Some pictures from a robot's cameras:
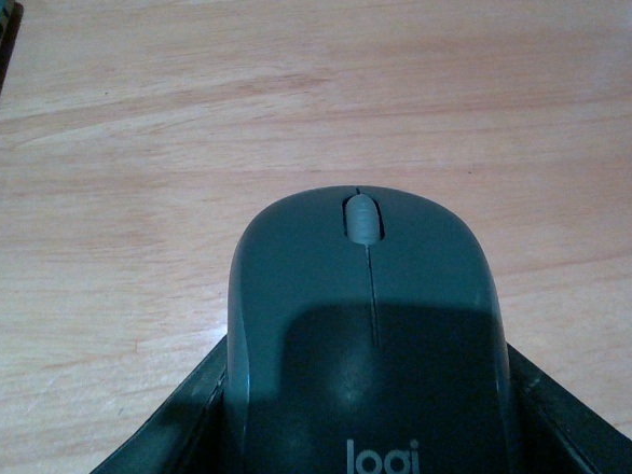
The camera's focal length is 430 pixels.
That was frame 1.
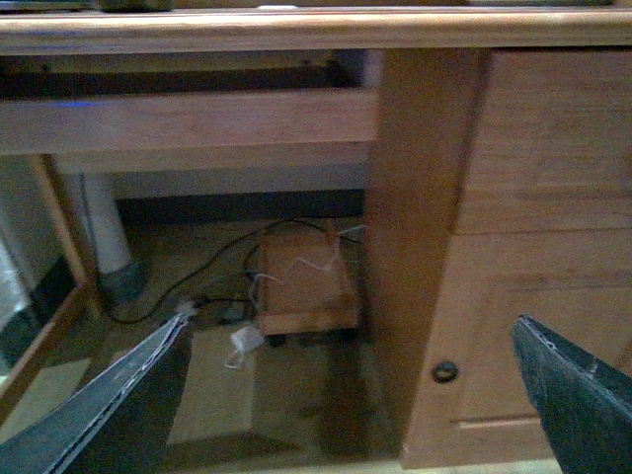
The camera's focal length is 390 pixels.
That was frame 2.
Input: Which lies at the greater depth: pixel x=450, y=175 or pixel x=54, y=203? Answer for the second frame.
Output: Pixel x=54, y=203.
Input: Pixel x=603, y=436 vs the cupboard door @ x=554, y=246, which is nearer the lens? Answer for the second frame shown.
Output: Pixel x=603, y=436.
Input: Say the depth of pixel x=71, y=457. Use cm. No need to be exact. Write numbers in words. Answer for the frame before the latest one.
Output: Ten centimetres.
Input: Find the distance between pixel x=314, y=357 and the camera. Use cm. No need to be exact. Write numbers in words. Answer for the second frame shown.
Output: Ninety-four centimetres.
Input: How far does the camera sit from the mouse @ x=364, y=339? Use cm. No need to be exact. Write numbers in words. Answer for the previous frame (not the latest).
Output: Seven centimetres.
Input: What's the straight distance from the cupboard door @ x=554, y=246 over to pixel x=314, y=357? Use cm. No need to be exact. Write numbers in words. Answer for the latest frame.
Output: Sixty-two centimetres.
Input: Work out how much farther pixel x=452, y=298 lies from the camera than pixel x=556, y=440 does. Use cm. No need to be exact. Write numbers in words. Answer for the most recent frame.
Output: Forty-one centimetres.
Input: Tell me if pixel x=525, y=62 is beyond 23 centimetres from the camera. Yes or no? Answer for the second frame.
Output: Yes.
